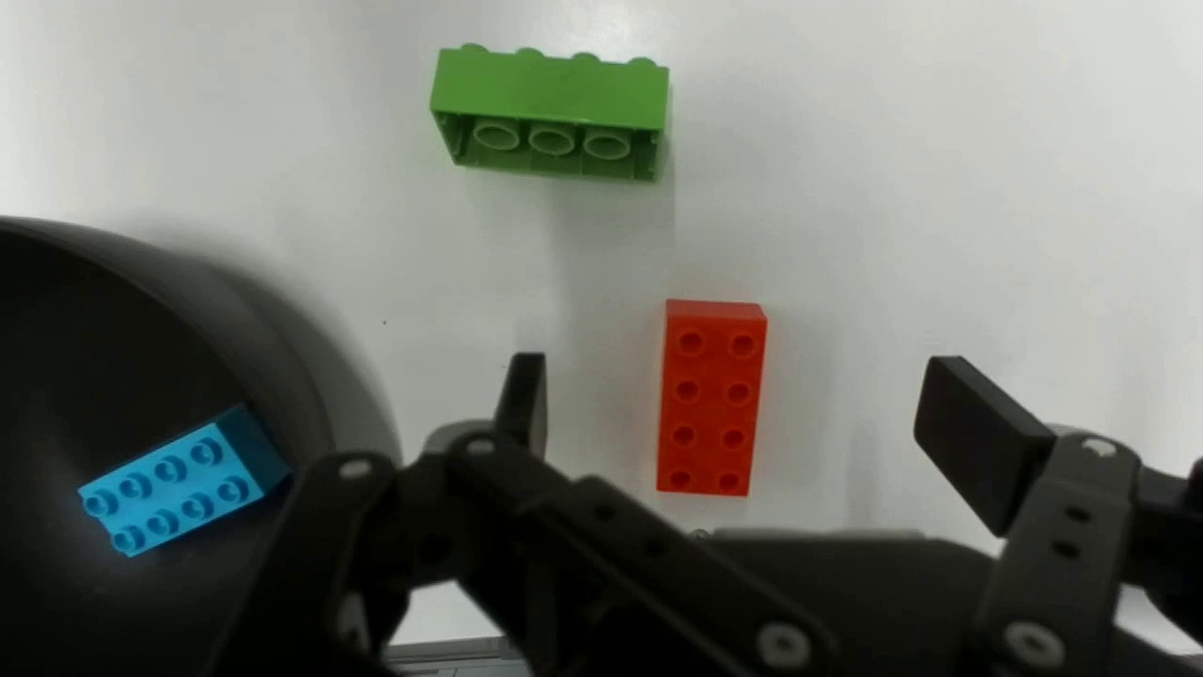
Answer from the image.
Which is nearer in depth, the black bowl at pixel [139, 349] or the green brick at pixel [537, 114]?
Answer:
the green brick
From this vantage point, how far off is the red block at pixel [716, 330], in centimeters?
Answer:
approx. 20.9 centimeters
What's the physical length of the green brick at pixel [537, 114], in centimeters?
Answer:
approx. 6.2 centimeters
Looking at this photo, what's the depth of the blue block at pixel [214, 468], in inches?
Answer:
approx. 8.9 inches
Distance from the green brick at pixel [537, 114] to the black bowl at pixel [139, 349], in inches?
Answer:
approx. 6.5 inches
